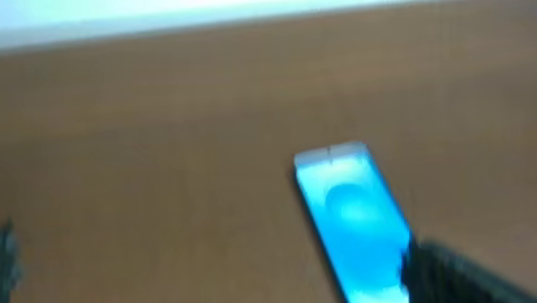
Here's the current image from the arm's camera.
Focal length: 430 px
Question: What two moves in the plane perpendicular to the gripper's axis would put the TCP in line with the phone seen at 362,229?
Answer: It's 12.2 cm to the right and 17.4 cm down in the gripper's frame.

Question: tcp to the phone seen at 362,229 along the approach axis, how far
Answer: 20.2 cm forward.

